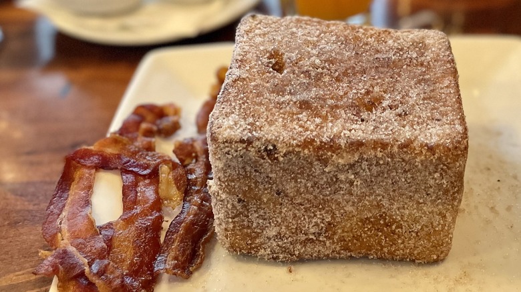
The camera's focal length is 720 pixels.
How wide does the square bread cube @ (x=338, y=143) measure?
4 in

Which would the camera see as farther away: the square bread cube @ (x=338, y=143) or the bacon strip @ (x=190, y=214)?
the bacon strip

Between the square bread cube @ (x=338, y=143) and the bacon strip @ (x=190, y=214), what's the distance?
3 in

